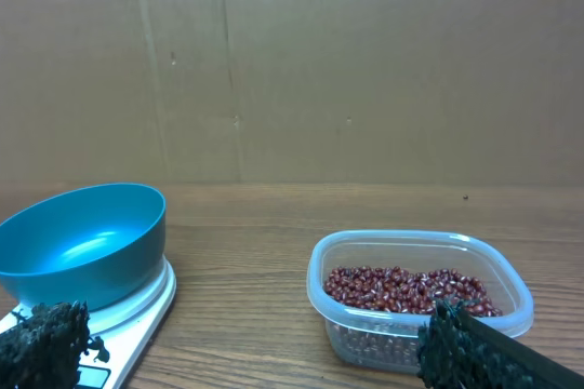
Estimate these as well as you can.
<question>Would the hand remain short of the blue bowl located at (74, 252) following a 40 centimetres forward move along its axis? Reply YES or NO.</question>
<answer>NO</answer>
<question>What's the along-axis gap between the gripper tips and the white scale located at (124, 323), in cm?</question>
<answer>16.6</answer>
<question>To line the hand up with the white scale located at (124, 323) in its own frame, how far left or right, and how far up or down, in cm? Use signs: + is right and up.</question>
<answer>(-12.3, -16.8)</answer>
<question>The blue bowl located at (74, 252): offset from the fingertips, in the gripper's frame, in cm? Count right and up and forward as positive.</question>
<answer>(-21.2, -15.4, 25.8)</answer>
